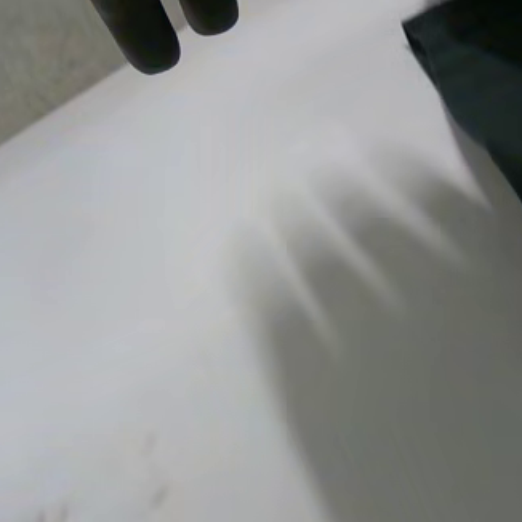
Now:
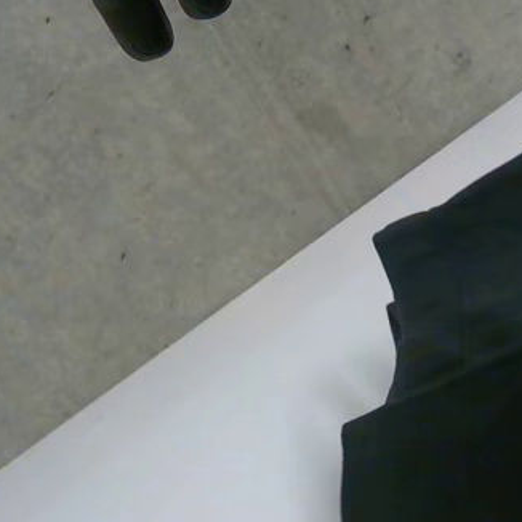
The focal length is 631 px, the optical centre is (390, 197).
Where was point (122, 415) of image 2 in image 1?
[89, 112]
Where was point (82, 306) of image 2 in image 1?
[44, 16]
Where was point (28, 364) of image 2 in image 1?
out of view
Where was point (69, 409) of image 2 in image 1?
[40, 110]
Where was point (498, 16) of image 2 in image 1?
out of view
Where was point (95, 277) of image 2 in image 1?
out of view
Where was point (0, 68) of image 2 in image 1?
out of view
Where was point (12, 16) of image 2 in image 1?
out of view
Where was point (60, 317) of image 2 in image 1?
[24, 25]
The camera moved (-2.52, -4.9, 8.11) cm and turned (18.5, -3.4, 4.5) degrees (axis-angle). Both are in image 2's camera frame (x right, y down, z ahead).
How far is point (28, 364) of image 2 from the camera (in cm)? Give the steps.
Same point in image 1: out of view, so can't triangulate
Estimated depth ≈ 58.2 cm
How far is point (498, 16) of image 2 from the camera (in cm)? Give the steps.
Same point in image 1: out of view, so can't triangulate
Estimated depth ≈ 73.9 cm
